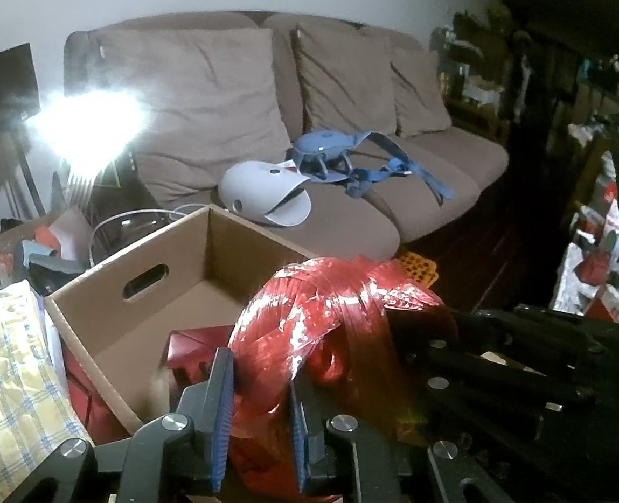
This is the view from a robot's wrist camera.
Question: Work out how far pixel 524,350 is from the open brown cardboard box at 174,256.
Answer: 14.8 inches

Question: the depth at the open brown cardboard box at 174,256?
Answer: 15.2 inches

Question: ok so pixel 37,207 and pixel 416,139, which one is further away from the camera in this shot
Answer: pixel 416,139

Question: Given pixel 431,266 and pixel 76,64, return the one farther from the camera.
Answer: pixel 431,266

